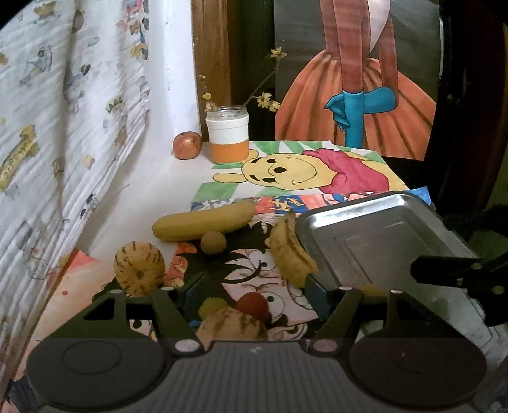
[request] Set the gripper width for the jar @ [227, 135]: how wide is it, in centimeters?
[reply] 7.8 cm
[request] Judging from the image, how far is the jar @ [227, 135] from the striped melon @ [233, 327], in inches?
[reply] 14.6 in
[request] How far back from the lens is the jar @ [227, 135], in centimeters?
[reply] 42.5 cm
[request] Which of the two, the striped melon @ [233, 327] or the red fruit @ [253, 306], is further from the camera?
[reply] the red fruit
